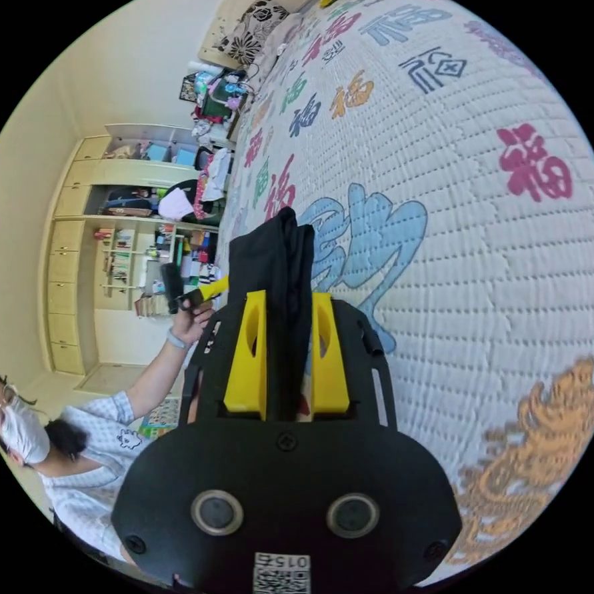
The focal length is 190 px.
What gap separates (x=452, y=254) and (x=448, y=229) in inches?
0.49

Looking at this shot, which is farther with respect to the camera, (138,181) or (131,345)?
(131,345)

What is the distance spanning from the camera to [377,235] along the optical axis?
0.108m

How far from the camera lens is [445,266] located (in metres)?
0.073

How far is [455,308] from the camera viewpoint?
0.224 ft

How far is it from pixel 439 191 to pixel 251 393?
128mm

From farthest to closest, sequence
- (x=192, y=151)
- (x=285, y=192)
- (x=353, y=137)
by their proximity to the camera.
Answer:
(x=192, y=151), (x=285, y=192), (x=353, y=137)

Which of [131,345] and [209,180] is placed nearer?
[209,180]

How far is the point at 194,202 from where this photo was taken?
133.5 cm

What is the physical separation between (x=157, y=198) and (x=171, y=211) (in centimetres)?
80.2

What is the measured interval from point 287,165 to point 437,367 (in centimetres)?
26.9

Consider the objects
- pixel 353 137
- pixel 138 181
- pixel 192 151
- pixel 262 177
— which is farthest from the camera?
pixel 192 151

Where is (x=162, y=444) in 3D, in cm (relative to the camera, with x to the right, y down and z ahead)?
(-4.0, 4.5, 3.7)

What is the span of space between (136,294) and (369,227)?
2.779 m

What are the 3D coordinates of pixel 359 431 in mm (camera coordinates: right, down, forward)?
(19, 40, 47)

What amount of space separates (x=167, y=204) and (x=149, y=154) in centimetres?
119.0

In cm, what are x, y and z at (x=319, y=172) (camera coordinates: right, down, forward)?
(2.3, -12.2, 15.9)

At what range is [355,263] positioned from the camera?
0.123 meters

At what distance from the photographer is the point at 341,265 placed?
0.135 m

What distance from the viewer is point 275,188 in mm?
252

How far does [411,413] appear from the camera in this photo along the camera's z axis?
0.259 ft

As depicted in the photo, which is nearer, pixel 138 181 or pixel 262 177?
pixel 262 177

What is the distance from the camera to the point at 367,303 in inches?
4.44
